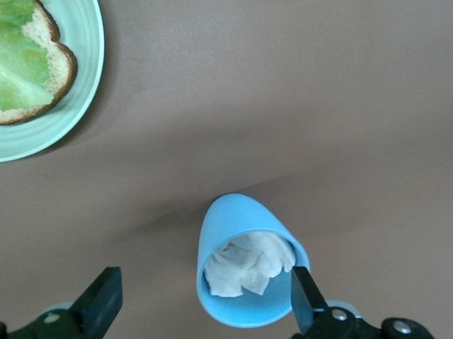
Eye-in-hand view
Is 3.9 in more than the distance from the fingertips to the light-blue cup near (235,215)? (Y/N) Y
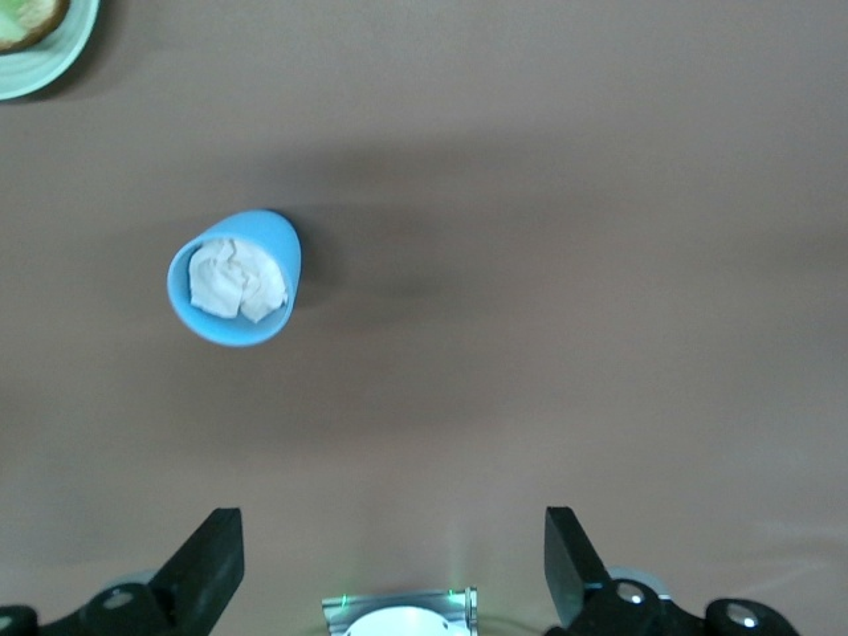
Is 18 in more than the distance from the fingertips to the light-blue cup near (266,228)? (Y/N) Y
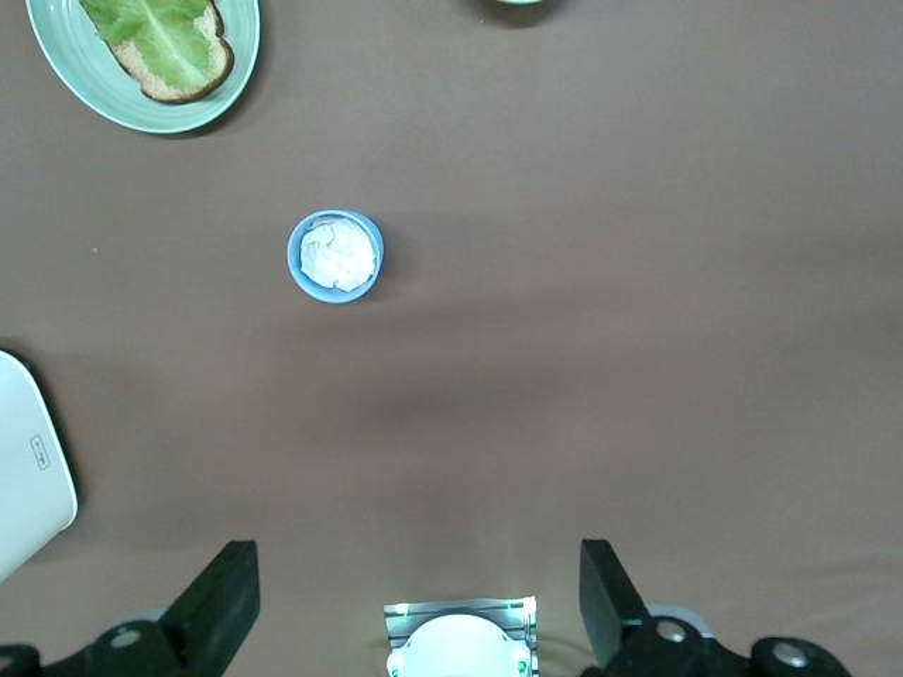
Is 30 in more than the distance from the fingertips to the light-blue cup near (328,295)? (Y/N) Y
